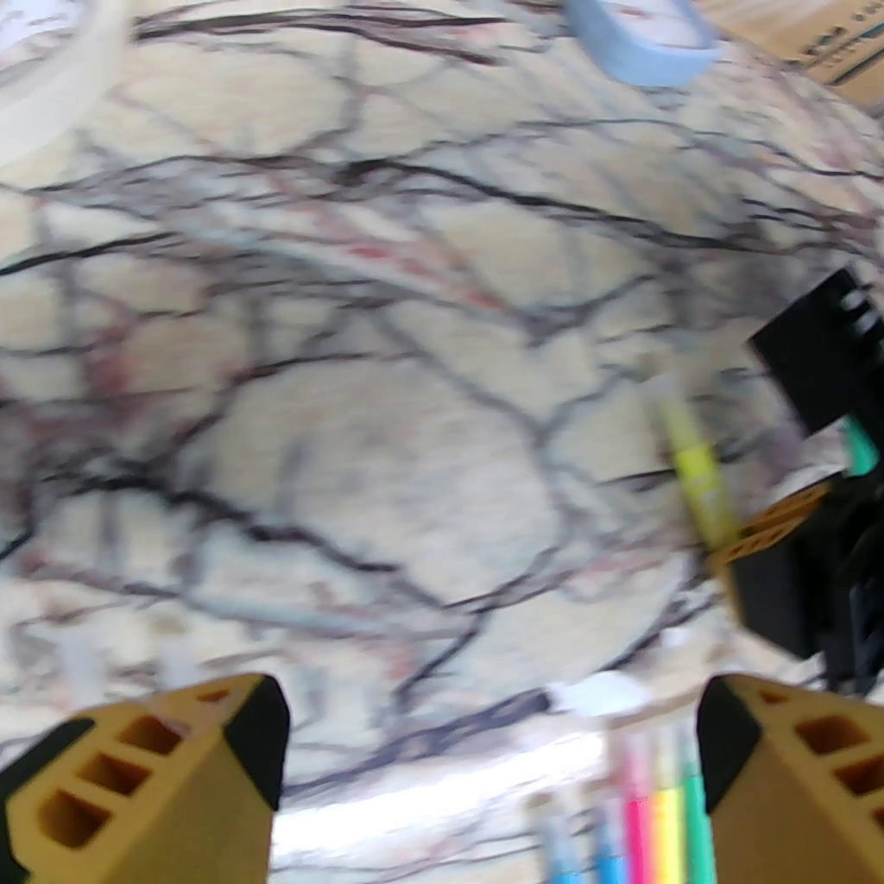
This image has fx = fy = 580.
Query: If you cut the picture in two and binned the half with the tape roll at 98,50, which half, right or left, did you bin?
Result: Left.
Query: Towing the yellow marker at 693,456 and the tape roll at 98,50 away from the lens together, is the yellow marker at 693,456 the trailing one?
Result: No.
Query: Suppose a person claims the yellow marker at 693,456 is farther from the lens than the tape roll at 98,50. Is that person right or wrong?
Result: Right.
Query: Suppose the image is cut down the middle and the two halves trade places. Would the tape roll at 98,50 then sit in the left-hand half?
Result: No.
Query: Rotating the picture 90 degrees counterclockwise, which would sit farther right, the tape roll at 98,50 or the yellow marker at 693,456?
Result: The yellow marker.
